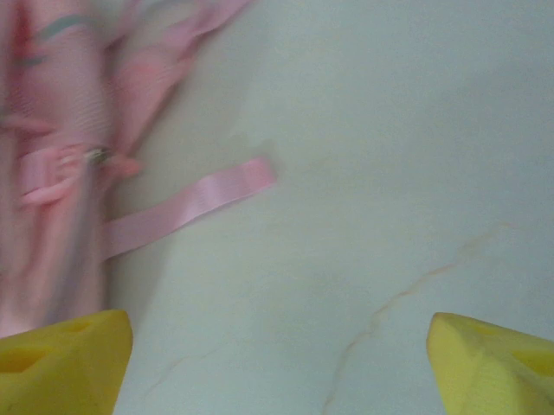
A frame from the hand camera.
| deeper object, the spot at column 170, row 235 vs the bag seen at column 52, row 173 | the spot at column 170, row 235 |
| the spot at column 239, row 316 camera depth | 23.0 cm |
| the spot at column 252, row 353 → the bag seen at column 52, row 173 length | 16.8 cm |
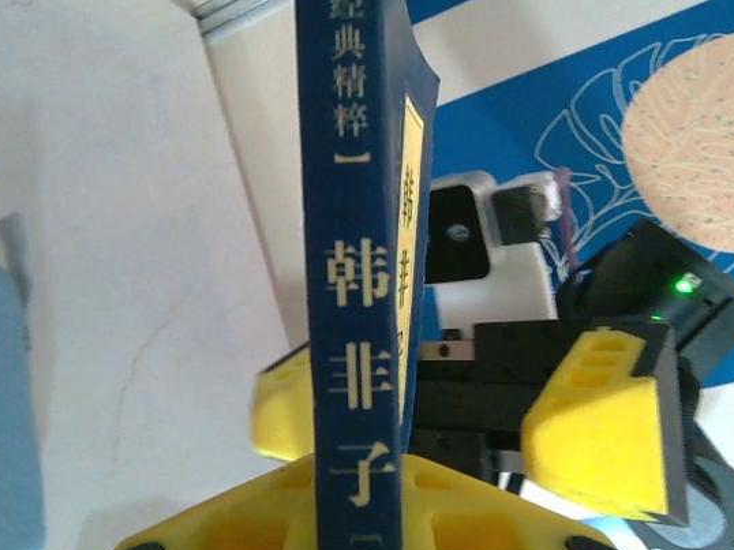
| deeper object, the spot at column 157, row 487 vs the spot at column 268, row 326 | the spot at column 268, row 326 |
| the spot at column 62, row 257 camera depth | 38.2 cm |
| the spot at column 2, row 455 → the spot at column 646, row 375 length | 29.2 cm |
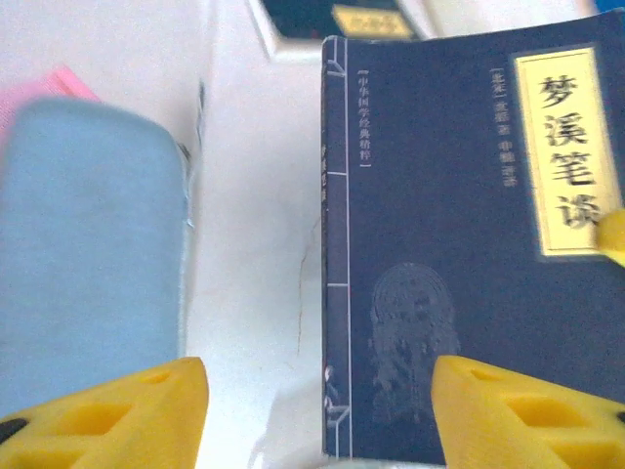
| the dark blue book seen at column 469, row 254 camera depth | 15.4 cm |
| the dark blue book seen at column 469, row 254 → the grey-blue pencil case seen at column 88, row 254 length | 15.9 cm |
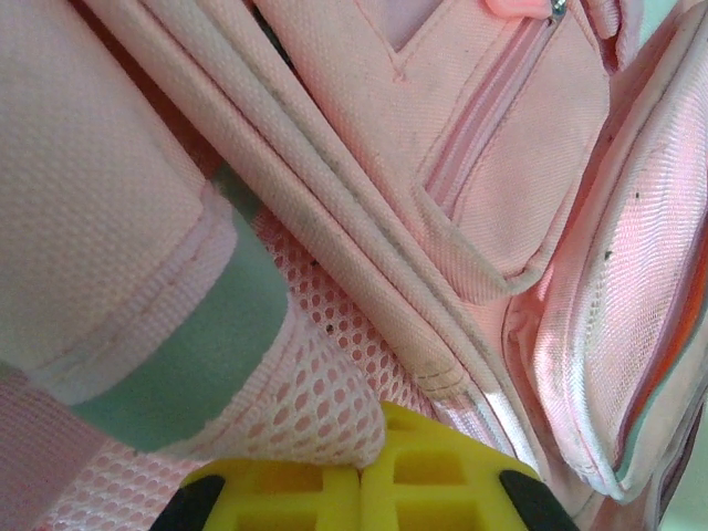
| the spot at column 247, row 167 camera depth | 7.1 cm |
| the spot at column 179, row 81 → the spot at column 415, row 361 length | 7.1 cm |
